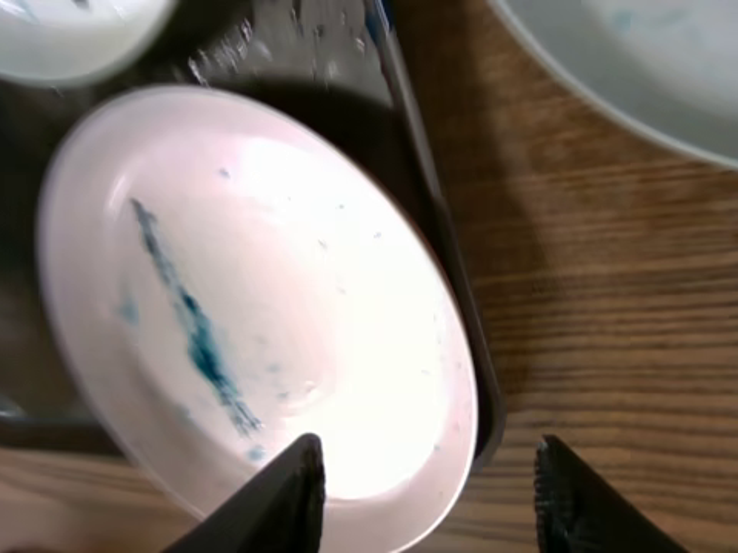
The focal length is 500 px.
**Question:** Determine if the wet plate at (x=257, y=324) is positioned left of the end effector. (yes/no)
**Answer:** Yes

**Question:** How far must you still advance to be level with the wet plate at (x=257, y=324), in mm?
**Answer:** 98 mm along the approach axis.

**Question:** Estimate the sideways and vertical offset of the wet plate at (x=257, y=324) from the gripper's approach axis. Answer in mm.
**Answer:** Move the gripper 68 mm to the left and 28 mm down.

